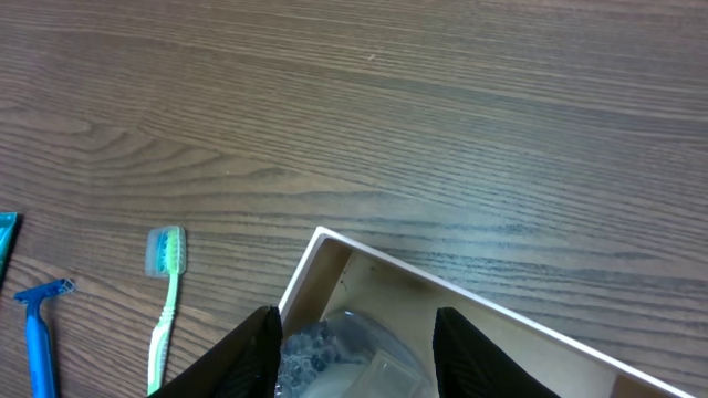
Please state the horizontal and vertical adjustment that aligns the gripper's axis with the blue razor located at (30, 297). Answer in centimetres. 24.4 cm to the left and 11.1 cm down.
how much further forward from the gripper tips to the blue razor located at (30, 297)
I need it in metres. 0.140 m.
